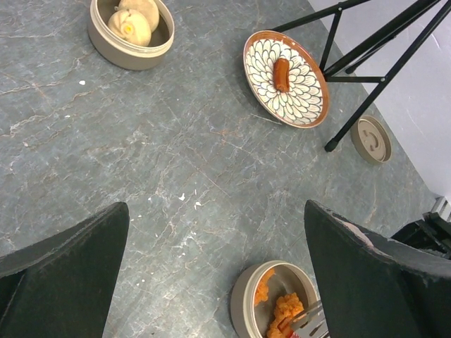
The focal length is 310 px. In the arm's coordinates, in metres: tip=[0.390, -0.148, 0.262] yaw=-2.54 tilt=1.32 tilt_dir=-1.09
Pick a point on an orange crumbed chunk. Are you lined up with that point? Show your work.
Orange crumbed chunk: pixel (263, 285)
Where the gripper would land if lowered vertically: (120, 263)
Error right in the image ≈ 0.177 m
Error up in the image ≈ -0.022 m
Image right, in the arm's axes = (cos(yaw), sin(yaw)) = (cos(-2.54), sin(-2.54)) = (-0.824, -0.566)
Image up, in the arm's axes = (-sin(yaw), cos(yaw)) = (0.566, -0.824)
Move = error right * image right + error up * image up = 0.177 * (-0.824, -0.566) + (-0.022) * (0.566, -0.824) = (-0.158, -0.082) m
Target = tip + move = (0.390, -0.148) + (-0.158, -0.082) = (0.232, -0.230) m
Length of the move = sqrt((-0.158)^2 + (-0.082)^2) = 0.178 m
Lined up (within 0.02 m)? 0.178 >= 0.02, so no
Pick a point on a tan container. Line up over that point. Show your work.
Tan container: pixel (136, 58)
Where the gripper would land if lowered vertically: (120, 263)
Error right in the image ≈ -0.020 m, ignoring height (the point only appears right of the landing spot because of the viewpoint)
Error up in the image ≈ 0.265 m
Image right, in the arm's axes = (cos(yaw), sin(yaw)) = (cos(-2.54), sin(-2.54)) = (-0.824, -0.566)
Image up, in the arm's axes = (-sin(yaw), cos(yaw)) = (0.566, -0.824)
Move = error right * image right + error up * image up = -0.020 * (-0.824, -0.566) + 0.265 * (0.566, -0.824) = (0.166, -0.207) m
Target = tip + move = (0.390, -0.148) + (0.166, -0.207) = (0.556, -0.355) m
Length of the move = sqrt(0.166^2 + (-0.207)^2) = 0.265 m
Lined up already (within 0.02 m)? 0.265 >= 0.02, so no
